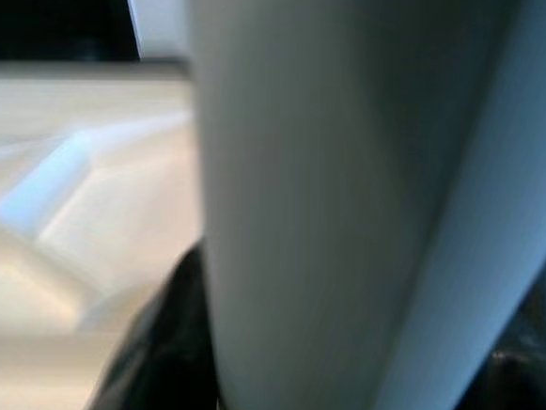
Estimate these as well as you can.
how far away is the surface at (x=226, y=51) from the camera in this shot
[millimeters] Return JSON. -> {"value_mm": 64}
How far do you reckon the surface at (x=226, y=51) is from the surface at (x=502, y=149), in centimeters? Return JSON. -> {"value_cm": 4.5}
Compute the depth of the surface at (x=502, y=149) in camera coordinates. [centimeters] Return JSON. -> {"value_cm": 5.0}
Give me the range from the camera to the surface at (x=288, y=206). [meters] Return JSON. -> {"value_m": 0.053}
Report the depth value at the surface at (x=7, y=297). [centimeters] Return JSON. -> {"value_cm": 16.6}
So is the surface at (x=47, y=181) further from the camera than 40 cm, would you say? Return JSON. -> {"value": false}
